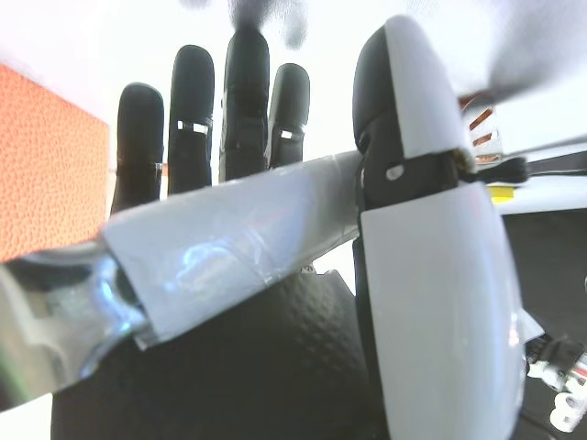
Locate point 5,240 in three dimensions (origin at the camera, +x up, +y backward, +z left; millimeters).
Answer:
(-2, -143, 151)

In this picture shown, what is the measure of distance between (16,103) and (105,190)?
0.078m

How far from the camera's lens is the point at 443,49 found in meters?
0.128

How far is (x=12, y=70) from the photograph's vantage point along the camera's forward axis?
0.144 meters

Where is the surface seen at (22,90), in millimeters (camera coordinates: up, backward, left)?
(80, -150, 150)

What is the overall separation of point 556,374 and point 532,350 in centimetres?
2.6

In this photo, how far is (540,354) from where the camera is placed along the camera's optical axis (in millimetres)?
253

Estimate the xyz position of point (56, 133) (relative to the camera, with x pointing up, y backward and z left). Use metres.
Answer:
(0.064, -0.173, 0.148)

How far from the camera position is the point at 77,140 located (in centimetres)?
18.8

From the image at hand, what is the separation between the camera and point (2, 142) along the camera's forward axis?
0.463 ft

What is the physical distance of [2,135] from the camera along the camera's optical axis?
5.57 inches

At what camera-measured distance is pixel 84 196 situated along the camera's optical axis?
196 millimetres

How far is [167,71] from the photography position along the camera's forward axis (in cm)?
15.2

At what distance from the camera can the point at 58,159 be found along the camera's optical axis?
0.174m
